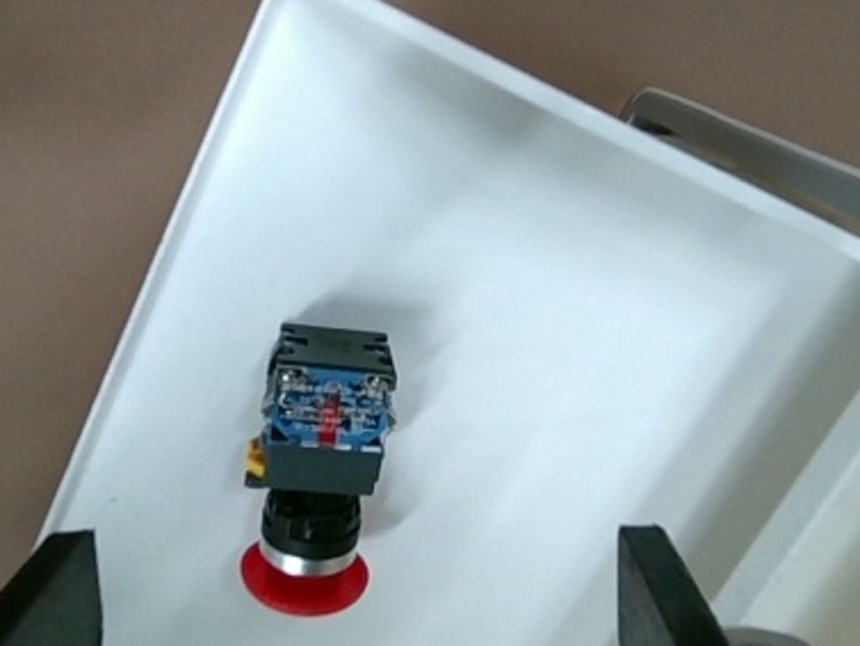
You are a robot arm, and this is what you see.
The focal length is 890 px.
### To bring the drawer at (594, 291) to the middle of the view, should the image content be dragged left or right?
Left

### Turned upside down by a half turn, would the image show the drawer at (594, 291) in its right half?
No

